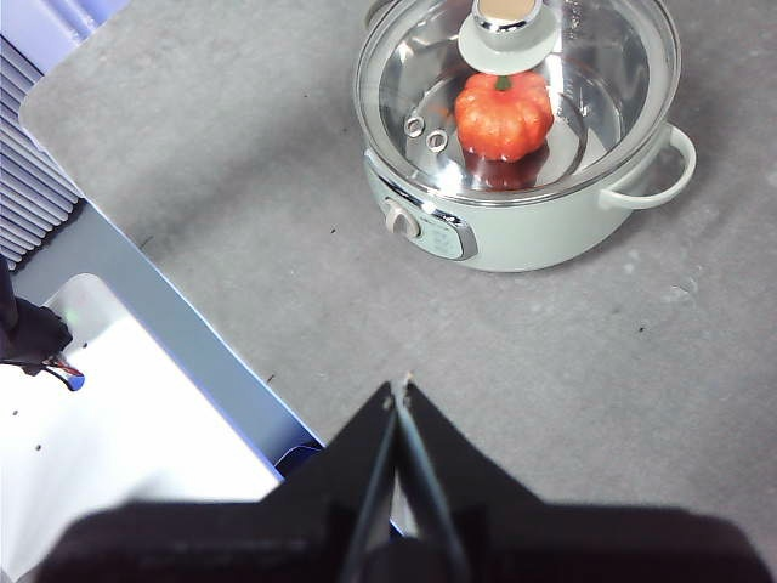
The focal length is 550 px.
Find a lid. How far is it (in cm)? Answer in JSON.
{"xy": [611, 67], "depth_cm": 45.5}
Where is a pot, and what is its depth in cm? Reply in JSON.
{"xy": [532, 213], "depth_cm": 38.1}
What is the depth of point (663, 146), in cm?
38.6
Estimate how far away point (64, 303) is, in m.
0.578
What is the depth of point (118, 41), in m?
0.724
